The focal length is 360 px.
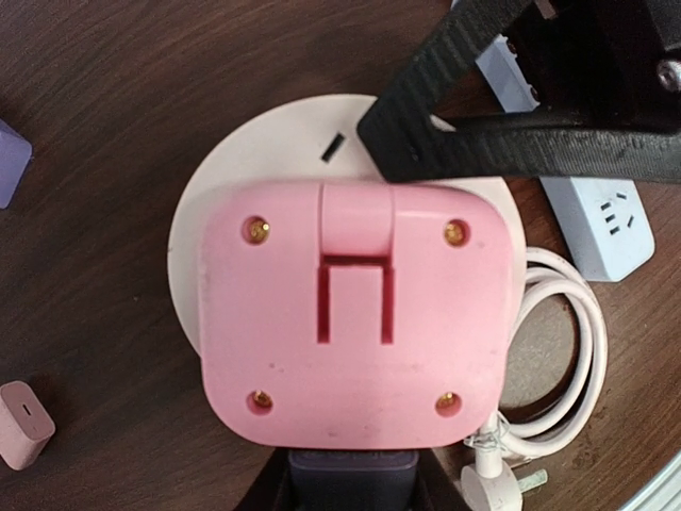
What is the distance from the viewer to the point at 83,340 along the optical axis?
0.162 m

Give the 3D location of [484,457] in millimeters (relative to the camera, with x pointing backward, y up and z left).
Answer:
(-130, -81, -57)

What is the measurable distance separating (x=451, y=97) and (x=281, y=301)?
0.513 feet

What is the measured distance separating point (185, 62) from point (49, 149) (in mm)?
107

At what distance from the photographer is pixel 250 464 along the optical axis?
16.2 centimetres

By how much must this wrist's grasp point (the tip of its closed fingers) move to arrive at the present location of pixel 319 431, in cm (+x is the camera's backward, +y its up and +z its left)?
(2.4, 1.8, 0.7)

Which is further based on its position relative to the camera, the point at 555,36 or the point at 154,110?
the point at 154,110

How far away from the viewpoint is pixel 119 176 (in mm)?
166

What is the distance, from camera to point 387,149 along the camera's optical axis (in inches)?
2.73

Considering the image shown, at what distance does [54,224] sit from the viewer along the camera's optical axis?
0.165m

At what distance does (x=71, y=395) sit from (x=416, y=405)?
0.208m

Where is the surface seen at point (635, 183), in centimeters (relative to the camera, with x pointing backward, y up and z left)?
(-17.2, 5.2, -18.0)

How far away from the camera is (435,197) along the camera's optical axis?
6.8 centimetres

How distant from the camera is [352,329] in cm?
6.8

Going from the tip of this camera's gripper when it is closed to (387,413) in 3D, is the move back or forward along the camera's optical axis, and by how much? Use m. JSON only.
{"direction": "back", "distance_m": 0.024}

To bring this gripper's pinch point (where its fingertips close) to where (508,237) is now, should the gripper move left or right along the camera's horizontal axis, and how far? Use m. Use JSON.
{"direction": "right", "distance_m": 0.031}

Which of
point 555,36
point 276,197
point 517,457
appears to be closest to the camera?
point 276,197

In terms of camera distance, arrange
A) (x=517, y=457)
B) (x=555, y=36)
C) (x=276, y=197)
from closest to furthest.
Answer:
(x=276, y=197), (x=555, y=36), (x=517, y=457)

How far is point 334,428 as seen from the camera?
2.73 inches

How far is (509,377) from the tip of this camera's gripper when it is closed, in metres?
0.108

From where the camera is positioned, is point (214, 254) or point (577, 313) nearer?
point (214, 254)

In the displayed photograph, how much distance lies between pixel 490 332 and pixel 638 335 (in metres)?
0.182

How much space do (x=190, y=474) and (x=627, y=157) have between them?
0.222 meters

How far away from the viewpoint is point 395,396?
0.226 feet

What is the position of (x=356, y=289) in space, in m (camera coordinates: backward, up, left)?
(-0.068, -0.004, -0.001)

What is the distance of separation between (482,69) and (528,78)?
0.071 m

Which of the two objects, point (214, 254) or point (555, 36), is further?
point (555, 36)
